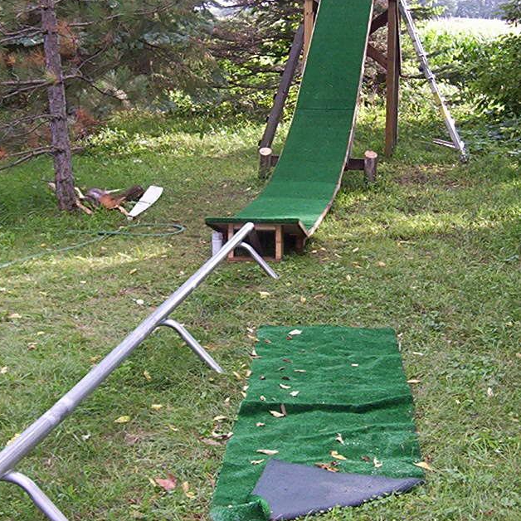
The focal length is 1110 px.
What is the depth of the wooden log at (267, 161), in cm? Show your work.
Endpoints: (265, 147), (265, 179)
Actual span ≈ 31.0 cm
Apparent span = 179 − 147 = 32 px
Depth = focal length × actual span ÷ apparent span = 1110 × 31.0 ÷ 32 = 1075.3 cm
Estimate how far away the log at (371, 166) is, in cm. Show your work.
Endpoints: (370, 150), (370, 183)
Actual span ≈ 30.7 cm
Apparent span = 183 − 150 = 33 px
Depth = focal length × actual span ÷ apparent span = 1110 × 30.7 ÷ 33 = 1032.6 cm
